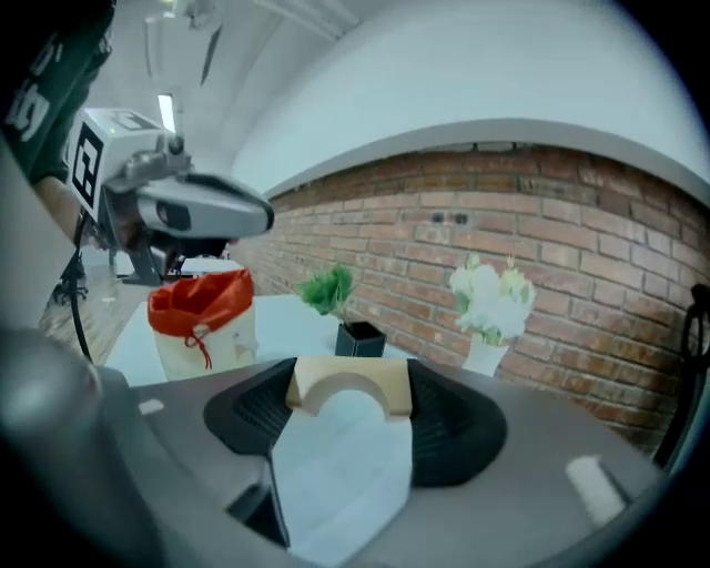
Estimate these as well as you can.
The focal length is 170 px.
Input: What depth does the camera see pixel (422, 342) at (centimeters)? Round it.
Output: Relative to the camera, pixel (422, 342) sits at a depth of 52 cm.
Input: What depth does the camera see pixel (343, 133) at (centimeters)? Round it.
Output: Relative to the camera, pixel (343, 133) sits at a depth of 58 cm.
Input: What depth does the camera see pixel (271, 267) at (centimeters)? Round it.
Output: Relative to the camera, pixel (271, 267) sits at a depth of 137 cm.
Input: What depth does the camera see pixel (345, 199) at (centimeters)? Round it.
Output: Relative to the camera, pixel (345, 199) sits at a depth of 75 cm.
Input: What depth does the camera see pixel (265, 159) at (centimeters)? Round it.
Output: Relative to the camera, pixel (265, 159) sits at a depth of 124 cm.
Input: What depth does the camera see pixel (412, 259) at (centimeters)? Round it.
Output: Relative to the camera, pixel (412, 259) sits at a depth of 54 cm.
